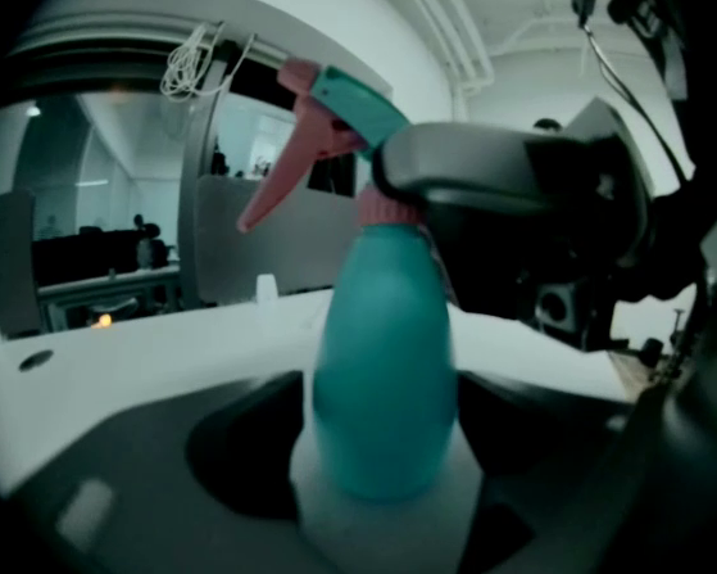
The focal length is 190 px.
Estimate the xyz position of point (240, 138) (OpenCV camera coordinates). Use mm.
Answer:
(-2246, -2680, 2747)

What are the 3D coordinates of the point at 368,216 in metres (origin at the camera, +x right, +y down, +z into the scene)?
(0.004, -0.029, 0.075)

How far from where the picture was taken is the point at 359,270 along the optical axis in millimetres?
73

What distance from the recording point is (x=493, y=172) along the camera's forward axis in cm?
5.7

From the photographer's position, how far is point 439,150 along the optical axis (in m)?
0.061

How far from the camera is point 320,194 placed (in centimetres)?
43.3

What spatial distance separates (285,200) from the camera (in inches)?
15.05

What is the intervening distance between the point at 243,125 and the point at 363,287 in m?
4.522

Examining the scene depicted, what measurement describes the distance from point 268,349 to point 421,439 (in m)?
0.225

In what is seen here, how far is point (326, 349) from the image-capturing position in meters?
0.076

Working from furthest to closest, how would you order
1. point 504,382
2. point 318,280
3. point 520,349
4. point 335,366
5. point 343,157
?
point 343,157, point 318,280, point 520,349, point 335,366, point 504,382

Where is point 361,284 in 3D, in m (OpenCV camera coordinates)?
(0.001, -0.001, 0.069)

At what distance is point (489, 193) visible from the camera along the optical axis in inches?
2.45

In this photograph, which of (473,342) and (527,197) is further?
(473,342)

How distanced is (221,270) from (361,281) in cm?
37.0

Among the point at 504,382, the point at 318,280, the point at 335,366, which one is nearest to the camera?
the point at 504,382

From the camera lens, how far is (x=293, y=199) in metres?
0.393

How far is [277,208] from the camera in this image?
0.377 metres

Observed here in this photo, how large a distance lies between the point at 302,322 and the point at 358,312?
0.268 metres

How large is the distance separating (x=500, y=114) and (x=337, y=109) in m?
2.334

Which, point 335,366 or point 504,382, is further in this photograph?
point 335,366

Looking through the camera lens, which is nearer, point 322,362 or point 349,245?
point 322,362

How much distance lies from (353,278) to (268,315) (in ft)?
1.013
